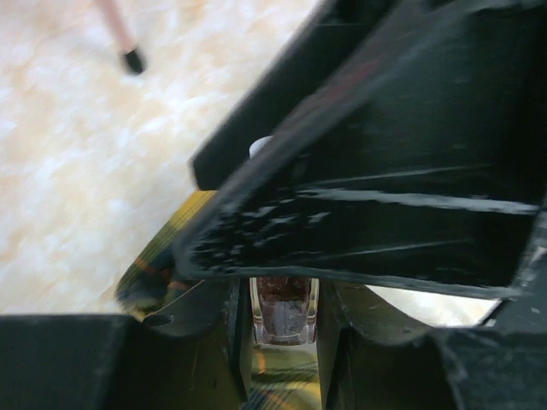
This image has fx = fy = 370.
Input: Estimate depth: the blurred black housing @ [428, 196]. Roughly is fine. Spell it out.
Output: Three inches
Input: Which sits further from the lens, the bottle @ [283, 309] or pixel [61, 108]?
Output: Pixel [61, 108]
Input: How far is pixel [231, 231] located from the bottle @ [283, 309]? Roughly is fine. Spell it out.
Output: Two inches
Input: From where the camera stands, is pixel [80, 77] or pixel [352, 147] closer?
Output: Pixel [352, 147]
Input: How far off is pixel [244, 121] from whoever took this picture? Roughly is fine. Spell it out.
Output: Five inches
Input: What's the depth of pixel [231, 231] in this frame? Roughly is fine. Spell it out.
Output: Three inches
Input: I'm trying to tell which is farther from the camera, pixel [167, 114] or pixel [395, 132].
Output: Pixel [167, 114]
